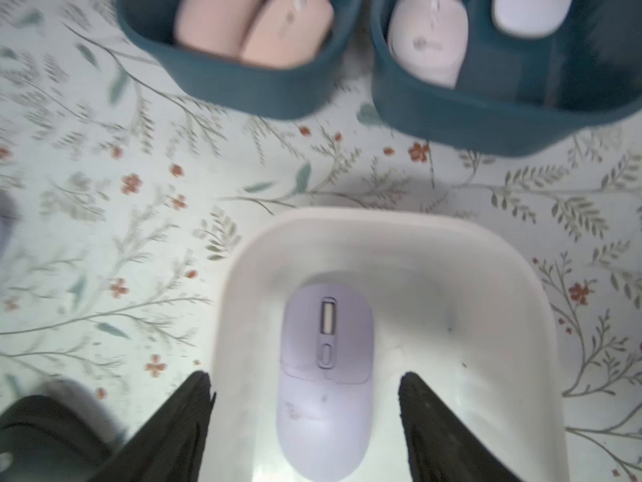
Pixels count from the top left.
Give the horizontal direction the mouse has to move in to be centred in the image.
Left.
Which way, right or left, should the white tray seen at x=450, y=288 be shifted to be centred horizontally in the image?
Left.
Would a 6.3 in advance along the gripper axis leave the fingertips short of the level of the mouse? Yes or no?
Yes.
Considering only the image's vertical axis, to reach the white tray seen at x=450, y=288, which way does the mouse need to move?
Down.
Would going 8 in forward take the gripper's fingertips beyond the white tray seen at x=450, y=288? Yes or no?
Yes.
